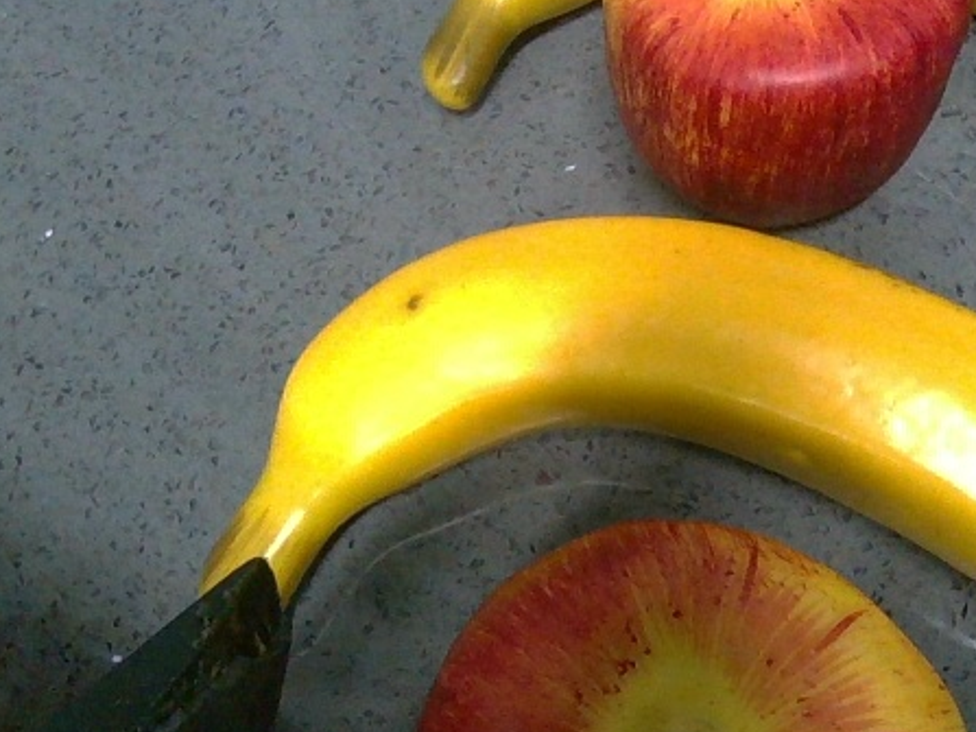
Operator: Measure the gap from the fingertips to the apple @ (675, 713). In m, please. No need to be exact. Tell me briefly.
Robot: The apple @ (675, 713) lies roughly 0.02m from the fingertips.
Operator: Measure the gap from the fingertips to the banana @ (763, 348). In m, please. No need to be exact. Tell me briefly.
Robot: The banana @ (763, 348) lies roughly 0.06m from the fingertips.
